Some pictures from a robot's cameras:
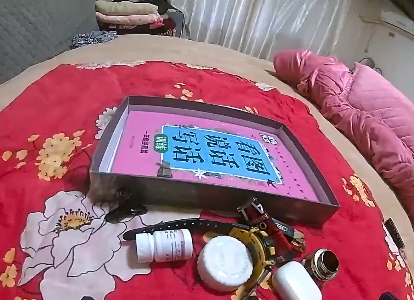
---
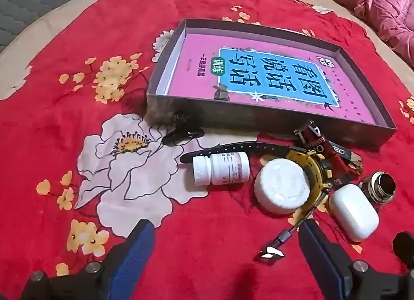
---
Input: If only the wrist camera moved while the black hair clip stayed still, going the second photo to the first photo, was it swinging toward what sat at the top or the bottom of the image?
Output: The top.
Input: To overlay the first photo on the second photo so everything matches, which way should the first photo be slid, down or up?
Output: Up.
